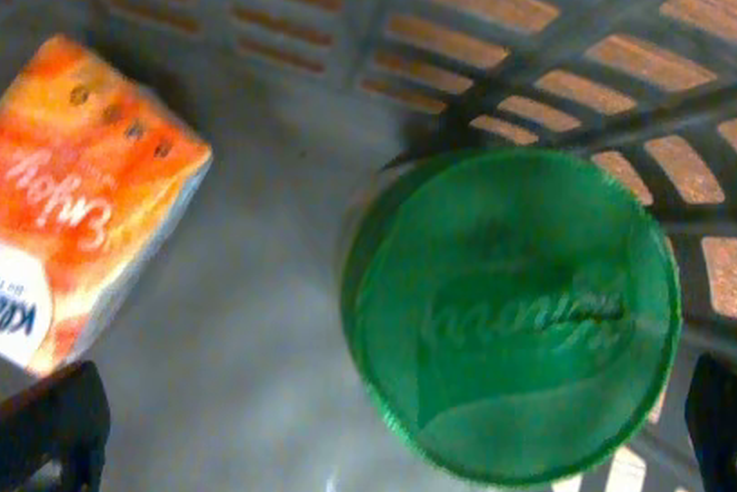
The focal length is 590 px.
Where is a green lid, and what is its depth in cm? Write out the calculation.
Pixel: (508, 317)
Endpoints: (346, 332), (679, 304)
Size in pixels = √((679 - 346)² + (332 - 304)²) = 334 px
True size ≈ 6.7 cm
Depth = focal length · true size / size in pixels = 590 · 6.7 / 334 = 11.8 cm
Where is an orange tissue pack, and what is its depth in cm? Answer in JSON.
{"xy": [49, 219], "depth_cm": 15.1}
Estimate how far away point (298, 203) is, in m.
0.186
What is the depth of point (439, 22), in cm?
11.8
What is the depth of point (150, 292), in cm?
18.0
